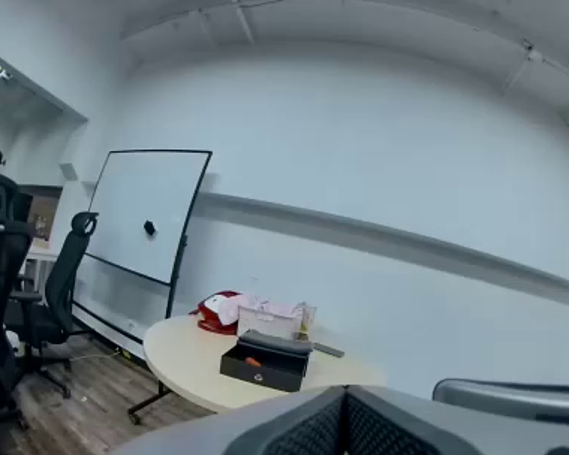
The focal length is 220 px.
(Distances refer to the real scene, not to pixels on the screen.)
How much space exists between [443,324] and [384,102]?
1605 mm

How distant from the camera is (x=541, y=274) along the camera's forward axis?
0.90m

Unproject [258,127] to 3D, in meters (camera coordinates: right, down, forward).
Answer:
(-0.206, -0.727, 1.669)

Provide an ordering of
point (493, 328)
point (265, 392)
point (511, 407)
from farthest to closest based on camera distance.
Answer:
point (493, 328)
point (265, 392)
point (511, 407)

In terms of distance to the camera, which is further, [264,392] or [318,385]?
[318,385]

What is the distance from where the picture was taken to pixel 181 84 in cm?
209.9

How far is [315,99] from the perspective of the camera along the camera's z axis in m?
1.62

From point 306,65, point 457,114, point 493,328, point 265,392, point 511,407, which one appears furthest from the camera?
point 306,65

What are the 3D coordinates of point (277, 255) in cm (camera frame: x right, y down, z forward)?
(-4.8, 18.2, 151.3)

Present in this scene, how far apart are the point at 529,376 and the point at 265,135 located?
262.8 centimetres

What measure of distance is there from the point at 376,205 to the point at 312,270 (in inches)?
22.51

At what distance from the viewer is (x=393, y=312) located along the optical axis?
1.21 m

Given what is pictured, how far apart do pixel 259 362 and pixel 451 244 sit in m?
1.23

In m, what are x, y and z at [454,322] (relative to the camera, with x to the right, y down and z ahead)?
(1.059, 0.579, 1.072)

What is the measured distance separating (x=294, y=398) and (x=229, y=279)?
1558 millimetres

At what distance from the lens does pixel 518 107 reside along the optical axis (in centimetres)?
119.9

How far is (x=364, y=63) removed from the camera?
1627mm

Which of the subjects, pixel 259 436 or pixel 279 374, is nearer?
pixel 259 436

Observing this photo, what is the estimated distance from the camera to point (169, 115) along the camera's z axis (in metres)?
2.00

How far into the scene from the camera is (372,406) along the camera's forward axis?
6.8 centimetres

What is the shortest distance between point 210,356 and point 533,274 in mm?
2021

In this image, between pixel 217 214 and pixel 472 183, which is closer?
pixel 472 183

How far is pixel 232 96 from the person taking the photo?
72.47 inches
